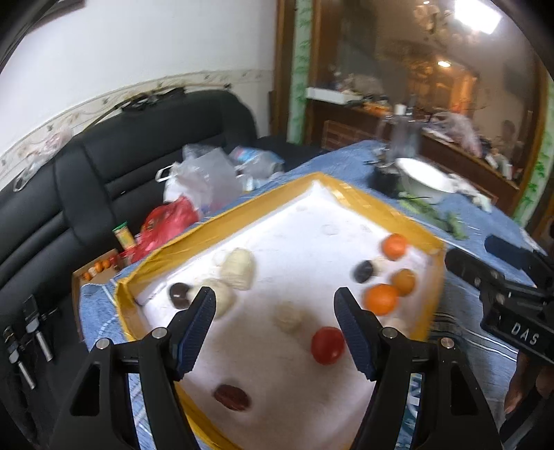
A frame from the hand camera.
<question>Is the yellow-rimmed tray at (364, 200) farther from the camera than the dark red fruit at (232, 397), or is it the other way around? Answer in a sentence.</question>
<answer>The yellow-rimmed tray sits farther back.</answer>
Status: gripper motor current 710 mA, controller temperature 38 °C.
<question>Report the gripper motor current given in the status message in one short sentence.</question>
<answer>The gripper motor current is 710 mA.</answer>
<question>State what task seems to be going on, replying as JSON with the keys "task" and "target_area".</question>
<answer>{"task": "picking up or placing fruit-like items", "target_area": "white container with yellow rim"}</answer>
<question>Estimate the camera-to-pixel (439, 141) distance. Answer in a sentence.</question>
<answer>It's 0.630 m away.</answer>
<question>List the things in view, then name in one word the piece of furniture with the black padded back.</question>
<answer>Chair</answer>
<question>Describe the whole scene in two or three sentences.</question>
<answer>A white container with a yellow rim sits on a blue checked cloth, holding several round, fruit-like items in red, orange, pale and dark colours. Black gripper fingers reach in from the bottom and right edges of the view. A black chair, plastic bags and other items are around and behind the container.</answer>
